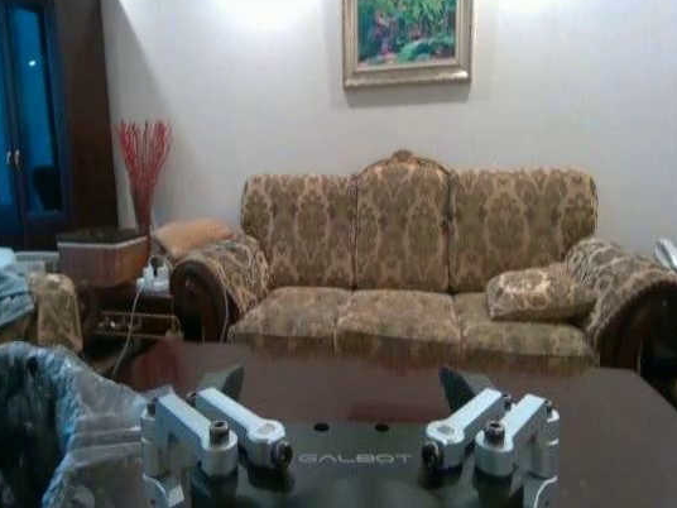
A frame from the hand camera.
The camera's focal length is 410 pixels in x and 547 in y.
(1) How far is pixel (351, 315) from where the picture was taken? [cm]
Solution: I'd estimate 197.4 cm.
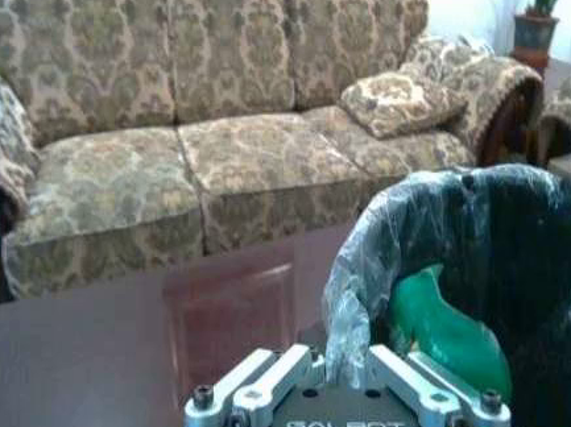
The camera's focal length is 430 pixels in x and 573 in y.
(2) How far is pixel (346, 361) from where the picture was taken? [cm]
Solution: I'd estimate 18.9 cm.
